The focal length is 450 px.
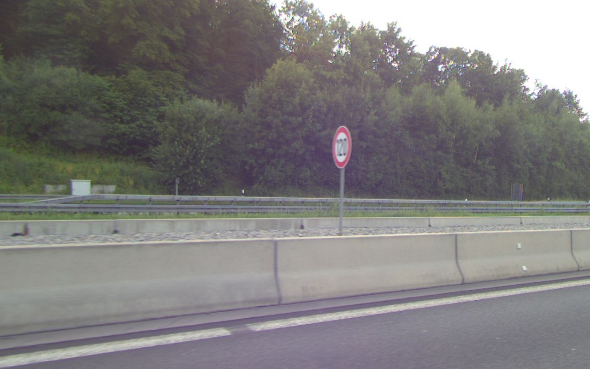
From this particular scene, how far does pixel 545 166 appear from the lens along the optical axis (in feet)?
217

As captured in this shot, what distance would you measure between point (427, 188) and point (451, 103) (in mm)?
10927

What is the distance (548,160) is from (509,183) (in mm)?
11740

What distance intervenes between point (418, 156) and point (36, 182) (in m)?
36.6

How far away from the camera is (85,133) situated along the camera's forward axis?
142ft

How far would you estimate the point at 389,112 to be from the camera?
47.0 meters

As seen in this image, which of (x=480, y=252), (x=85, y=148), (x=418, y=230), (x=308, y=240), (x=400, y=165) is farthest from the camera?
(x=400, y=165)

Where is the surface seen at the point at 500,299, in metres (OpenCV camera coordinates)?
(2.96, 1.59, 6.30)

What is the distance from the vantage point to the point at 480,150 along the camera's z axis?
58527 mm

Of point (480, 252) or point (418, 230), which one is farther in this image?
point (418, 230)

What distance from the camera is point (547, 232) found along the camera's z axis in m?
9.18

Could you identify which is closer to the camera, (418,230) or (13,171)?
(418,230)

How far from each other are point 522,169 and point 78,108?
53619 millimetres

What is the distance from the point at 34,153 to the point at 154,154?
990cm

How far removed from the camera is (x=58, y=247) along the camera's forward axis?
524 cm

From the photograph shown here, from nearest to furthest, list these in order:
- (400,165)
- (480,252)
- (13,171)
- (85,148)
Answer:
(480,252) < (13,171) < (85,148) < (400,165)

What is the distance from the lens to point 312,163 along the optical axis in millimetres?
43893

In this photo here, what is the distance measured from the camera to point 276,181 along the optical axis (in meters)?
42.8

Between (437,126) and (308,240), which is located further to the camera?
(437,126)

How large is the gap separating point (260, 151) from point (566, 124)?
51402mm

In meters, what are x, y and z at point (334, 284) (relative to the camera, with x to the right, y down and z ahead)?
(0.59, 1.41, 6.59)

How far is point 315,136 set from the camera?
41979mm

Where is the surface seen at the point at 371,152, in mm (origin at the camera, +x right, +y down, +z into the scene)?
(8102, -3211, 47149)
